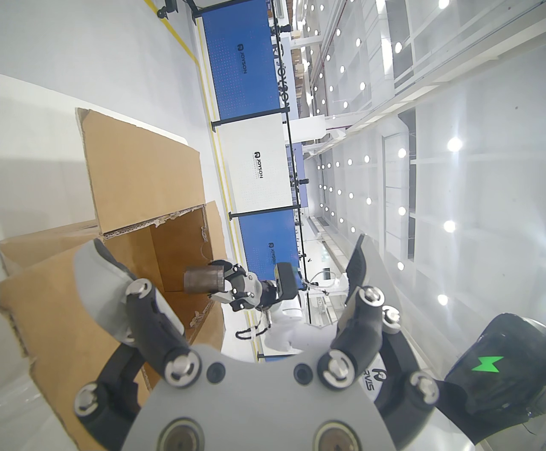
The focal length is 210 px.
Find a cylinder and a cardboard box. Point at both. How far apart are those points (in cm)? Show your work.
Cylinder: pixel (199, 279), depth ≈ 35.0 cm
Cardboard box: pixel (137, 199), depth ≈ 24.0 cm
Difference in the image plane ≈ 12.9 cm
Depth difference = 35.0 - 24.0 = 11.0 cm
Straight-line distance = √(difference in the image plane² + depth difference²) = √(12.9² + 11.0²) = 17.0 cm
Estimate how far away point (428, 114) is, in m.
3.902
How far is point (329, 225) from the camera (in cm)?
782.2
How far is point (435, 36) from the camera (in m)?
3.086
